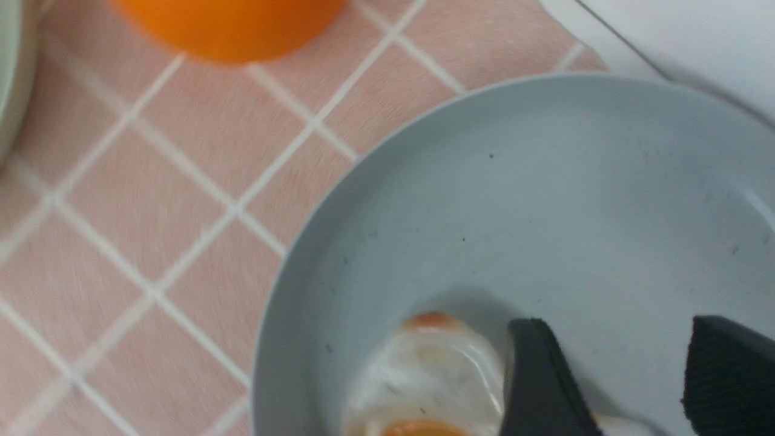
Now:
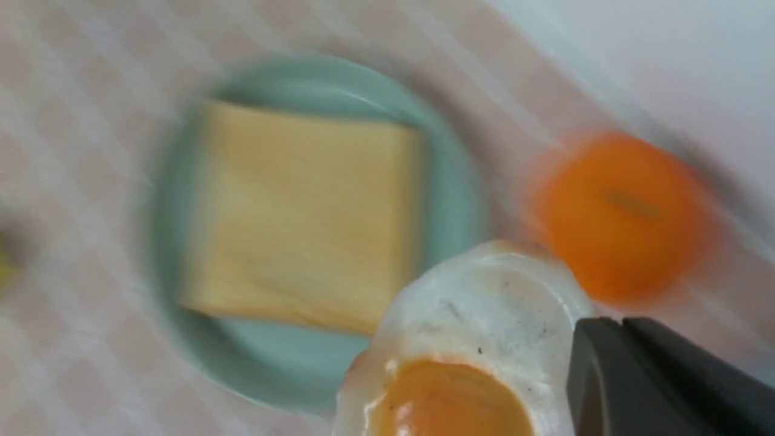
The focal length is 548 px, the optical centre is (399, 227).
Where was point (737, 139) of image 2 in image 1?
out of view
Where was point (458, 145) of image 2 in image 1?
out of view
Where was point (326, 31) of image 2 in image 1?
out of view
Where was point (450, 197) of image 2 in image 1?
out of view
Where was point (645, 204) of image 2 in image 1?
out of view
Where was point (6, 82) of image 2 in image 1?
out of view
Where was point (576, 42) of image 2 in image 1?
out of view
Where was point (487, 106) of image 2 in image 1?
out of view
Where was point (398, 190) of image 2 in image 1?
out of view
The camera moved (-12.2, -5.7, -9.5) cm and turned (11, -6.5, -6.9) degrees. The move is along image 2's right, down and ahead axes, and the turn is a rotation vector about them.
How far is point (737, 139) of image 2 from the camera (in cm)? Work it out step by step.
Same point in image 1: out of view, so can't triangulate
Depth ≈ 24.7 cm
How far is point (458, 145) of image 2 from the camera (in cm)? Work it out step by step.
Same point in image 1: out of view, so can't triangulate
Depth ≈ 30.1 cm
